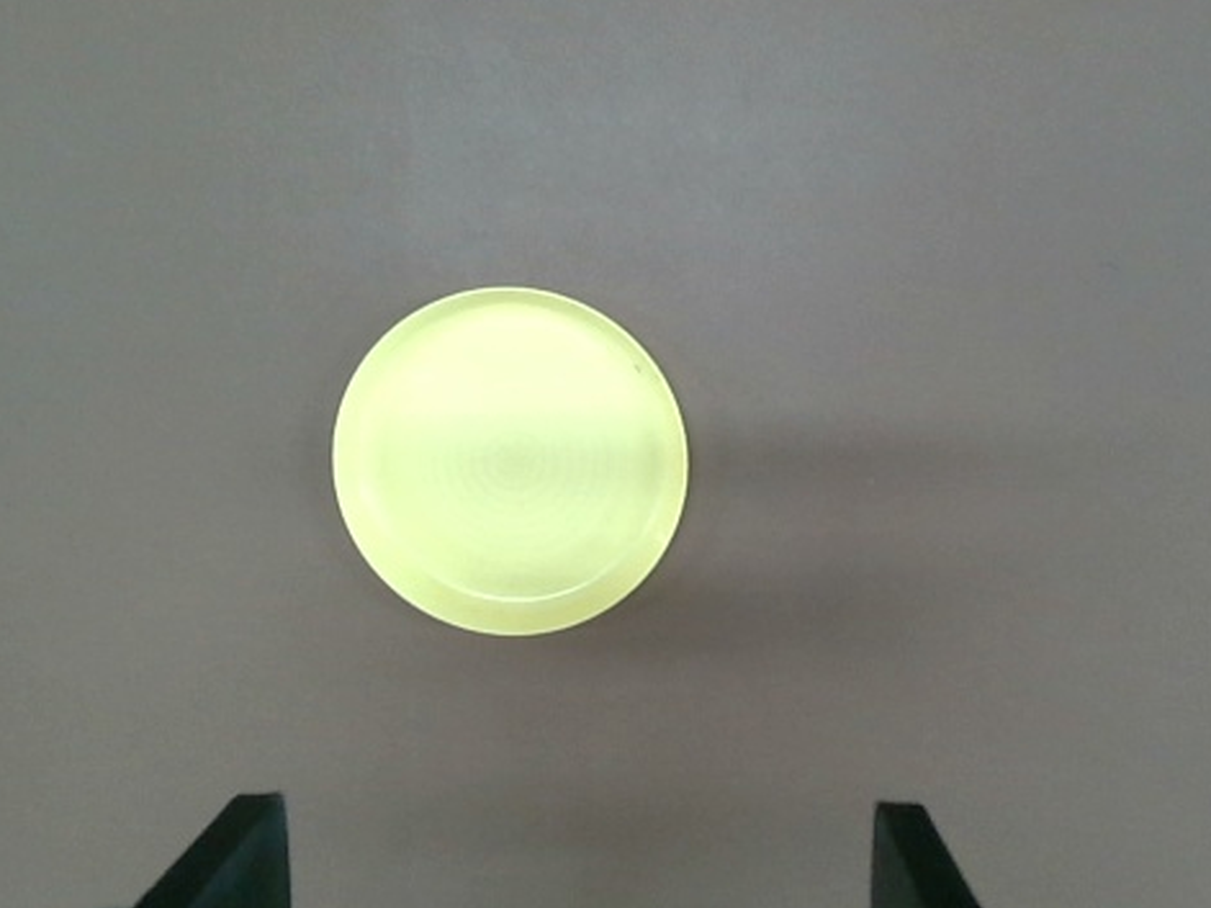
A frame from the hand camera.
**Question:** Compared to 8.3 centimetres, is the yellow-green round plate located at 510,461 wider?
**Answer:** yes

